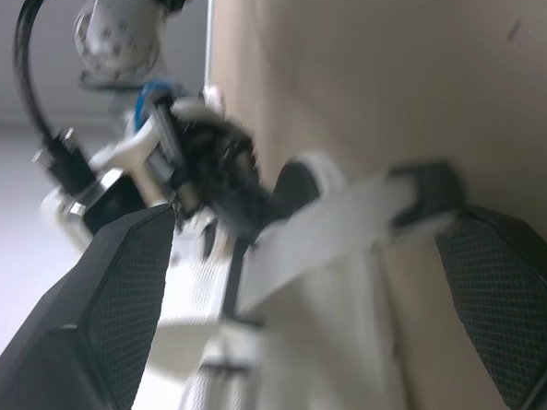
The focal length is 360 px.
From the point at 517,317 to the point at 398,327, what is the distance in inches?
2.29

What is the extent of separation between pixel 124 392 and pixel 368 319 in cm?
8.6

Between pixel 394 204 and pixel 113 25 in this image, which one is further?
pixel 113 25

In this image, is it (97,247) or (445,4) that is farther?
(445,4)

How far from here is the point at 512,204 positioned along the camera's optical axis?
79mm

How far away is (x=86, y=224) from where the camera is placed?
184mm

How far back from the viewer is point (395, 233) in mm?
88

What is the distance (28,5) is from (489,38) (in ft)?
0.58

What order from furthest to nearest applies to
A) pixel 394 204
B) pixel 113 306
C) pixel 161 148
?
pixel 161 148 → pixel 394 204 → pixel 113 306

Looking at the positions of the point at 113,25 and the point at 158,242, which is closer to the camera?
the point at 158,242

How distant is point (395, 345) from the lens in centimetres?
12.4

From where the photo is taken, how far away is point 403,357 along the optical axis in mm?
119

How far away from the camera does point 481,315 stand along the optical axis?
78 mm

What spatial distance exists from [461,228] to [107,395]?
8.0 cm

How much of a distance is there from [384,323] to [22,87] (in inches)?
7.25

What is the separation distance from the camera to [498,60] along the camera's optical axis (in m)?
0.08

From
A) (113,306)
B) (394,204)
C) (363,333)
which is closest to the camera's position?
(113,306)

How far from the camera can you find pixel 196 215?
0.22 metres

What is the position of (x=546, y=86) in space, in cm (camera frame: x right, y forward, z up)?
(5.5, 7.3, 2.4)

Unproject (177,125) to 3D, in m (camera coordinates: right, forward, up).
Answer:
(-0.051, 0.192, 0.042)

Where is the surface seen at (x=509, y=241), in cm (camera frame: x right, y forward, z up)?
(4.6, 7.0, -0.7)

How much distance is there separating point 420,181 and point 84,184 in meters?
0.17

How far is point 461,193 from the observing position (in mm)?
85
